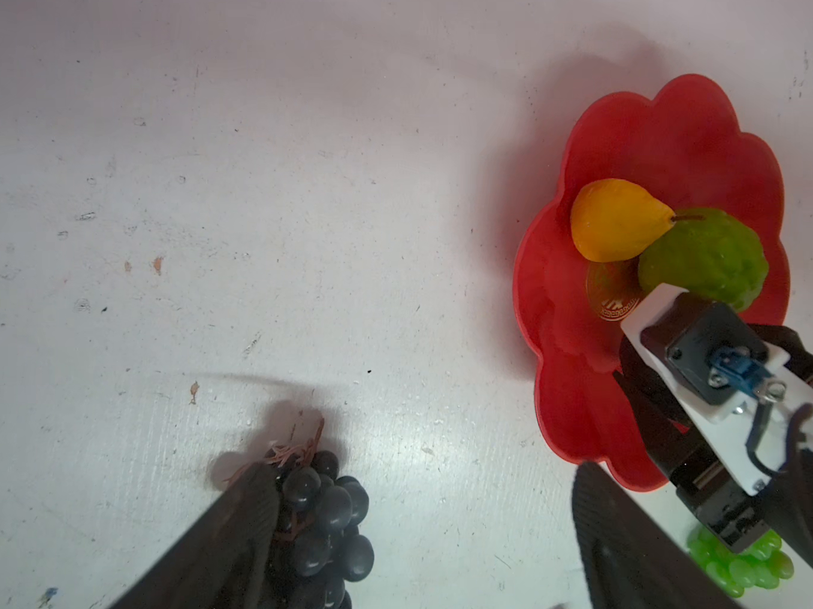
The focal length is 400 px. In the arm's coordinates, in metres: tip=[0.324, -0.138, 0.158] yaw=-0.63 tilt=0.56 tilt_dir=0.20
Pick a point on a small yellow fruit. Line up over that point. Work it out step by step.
Small yellow fruit: pixel (619, 220)
Going straight down, the gripper lands at: (317, 337)
Gap right in the image ≈ 0.174 m
Gap up in the image ≈ 0.061 m
Image right, in the arm's axes = (cos(yaw), sin(yaw)) = (cos(-0.63), sin(-0.63)) = (0.808, -0.589)
Image up, in the arm's axes = (-sin(yaw), cos(yaw)) = (0.589, 0.808)
Move = gap right × image right + gap up × image up = 0.174 × (0.808, -0.589) + 0.061 × (0.589, 0.808) = (0.177, -0.053) m
Goal = tip + move = (0.324, -0.138) + (0.177, -0.053) = (0.501, -0.191) m
Length of the move = √(0.177² + (-0.053)²) = 0.185 m
Lined up already (within 0.02 m)? 0.185 ≥ 0.02, so no
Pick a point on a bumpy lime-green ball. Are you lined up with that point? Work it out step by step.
Bumpy lime-green ball: pixel (705, 258)
Going straight down, the gripper lands at: (317, 337)
Gap right in the image ≈ 0.237 m
Gap up in the image ≈ 0.039 m
Image right, in the arm's axes = (cos(yaw), sin(yaw)) = (cos(-0.63), sin(-0.63)) = (0.808, -0.589)
Image up, in the arm's axes = (-sin(yaw), cos(yaw)) = (0.589, 0.808)
Move = gap right × image right + gap up × image up = 0.237 × (0.808, -0.589) + 0.039 × (0.589, 0.808) = (0.214, -0.108) m
Goal = tip + move = (0.324, -0.138) + (0.214, -0.108) = (0.538, -0.246) m
Length of the move = √(0.214² + (-0.108)²) = 0.240 m
Lined up (within 0.02 m)? 0.240 ≥ 0.02, so no
